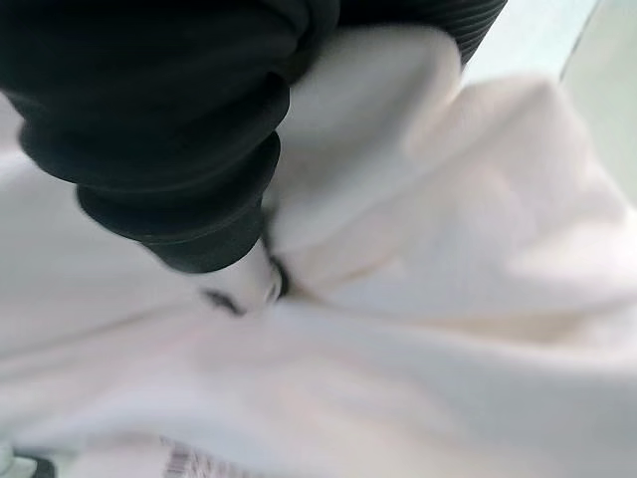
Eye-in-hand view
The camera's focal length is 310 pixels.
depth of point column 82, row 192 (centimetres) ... 7.0
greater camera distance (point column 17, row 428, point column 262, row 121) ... point column 17, row 428
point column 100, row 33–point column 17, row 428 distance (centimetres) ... 18.8
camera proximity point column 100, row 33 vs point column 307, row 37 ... point column 100, row 33
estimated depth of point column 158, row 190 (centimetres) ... 6.4
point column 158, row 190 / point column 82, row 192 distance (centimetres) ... 2.1
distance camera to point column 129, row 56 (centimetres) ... 4.4
